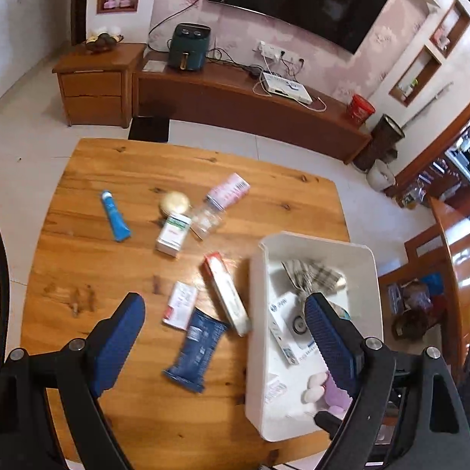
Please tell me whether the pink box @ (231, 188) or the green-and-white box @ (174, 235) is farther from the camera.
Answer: The pink box, it's more distant.
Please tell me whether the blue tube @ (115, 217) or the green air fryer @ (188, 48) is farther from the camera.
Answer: The green air fryer, it's more distant.
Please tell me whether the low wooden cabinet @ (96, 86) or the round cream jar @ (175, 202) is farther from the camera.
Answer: The low wooden cabinet, it's more distant.
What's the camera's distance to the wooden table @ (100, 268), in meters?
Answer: 0.341 m from the camera.
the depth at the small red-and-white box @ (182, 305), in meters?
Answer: The small red-and-white box @ (182, 305) sits about 0.340 m away.
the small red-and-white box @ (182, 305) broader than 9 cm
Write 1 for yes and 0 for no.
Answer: 0
